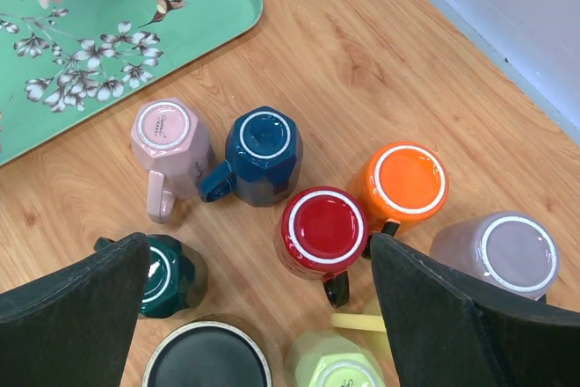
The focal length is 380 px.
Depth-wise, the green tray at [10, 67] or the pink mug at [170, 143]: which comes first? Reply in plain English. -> The pink mug is nearer.
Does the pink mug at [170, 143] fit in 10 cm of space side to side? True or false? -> true
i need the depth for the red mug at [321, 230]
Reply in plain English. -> Depth: 35.1 cm.
